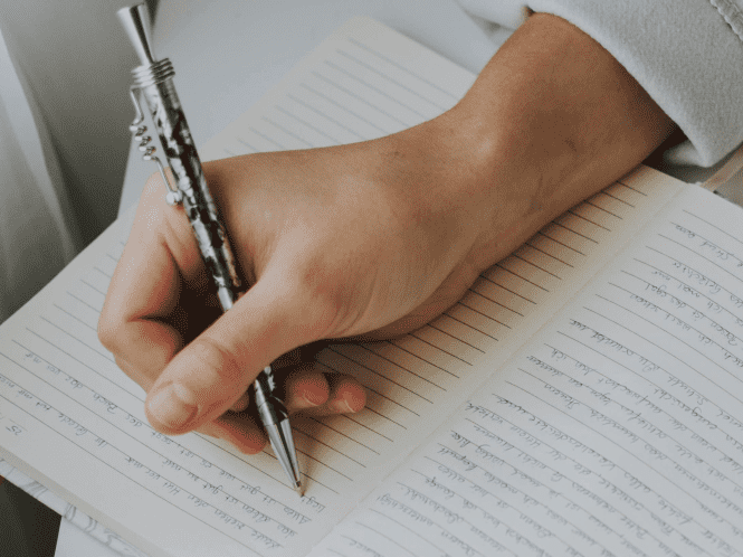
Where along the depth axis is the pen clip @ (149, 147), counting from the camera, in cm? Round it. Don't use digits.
thirty-eight centimetres
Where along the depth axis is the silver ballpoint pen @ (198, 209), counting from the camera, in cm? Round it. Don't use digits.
thirty-eight centimetres
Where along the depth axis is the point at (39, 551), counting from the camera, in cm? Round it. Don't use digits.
fifty-four centimetres
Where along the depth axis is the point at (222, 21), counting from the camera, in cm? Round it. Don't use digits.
forty-eight centimetres
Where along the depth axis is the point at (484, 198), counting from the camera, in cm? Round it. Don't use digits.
forty-one centimetres
